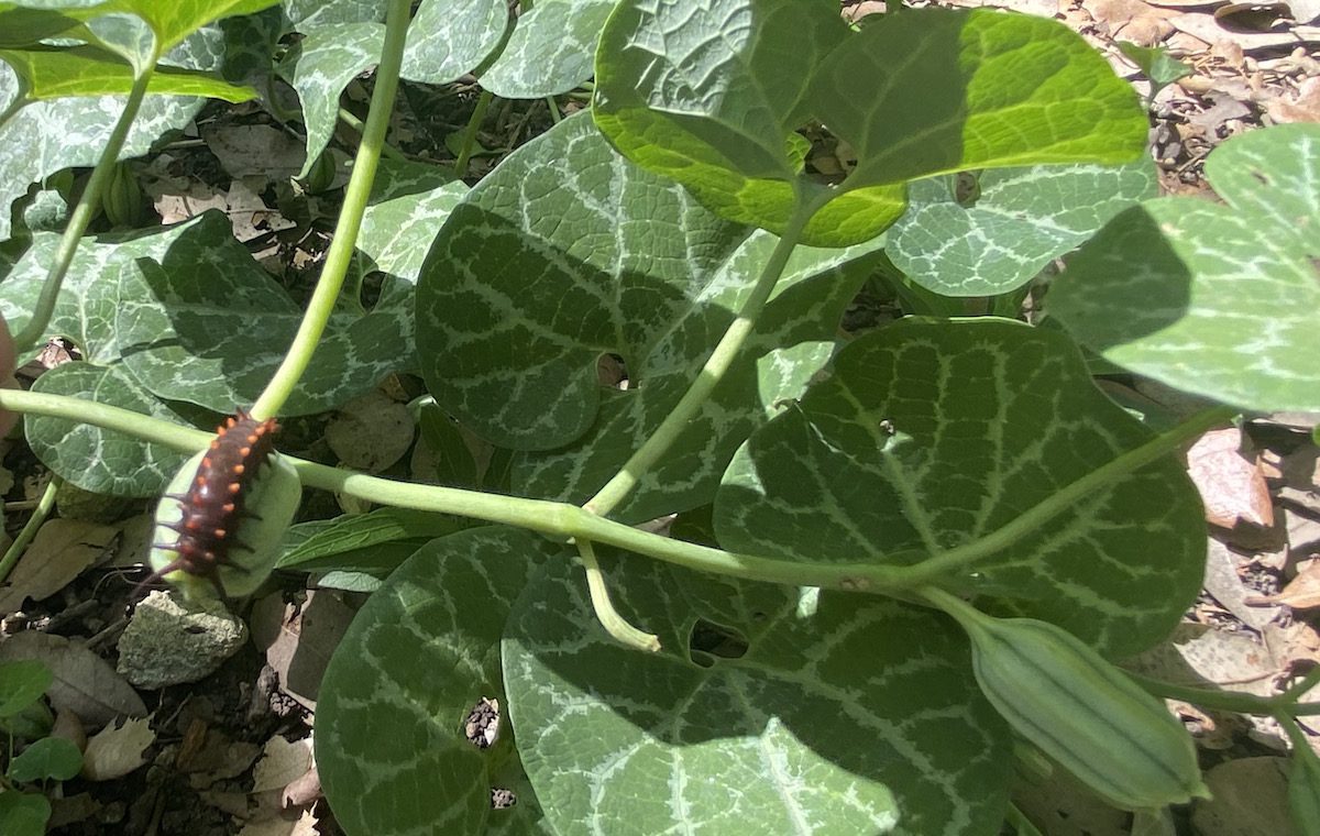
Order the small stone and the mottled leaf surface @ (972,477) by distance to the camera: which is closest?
Should be the mottled leaf surface.
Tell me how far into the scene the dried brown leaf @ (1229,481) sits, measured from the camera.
It's 25.6 cm away.
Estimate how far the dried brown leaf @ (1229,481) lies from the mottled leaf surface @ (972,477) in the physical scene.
Around 10.2 cm.
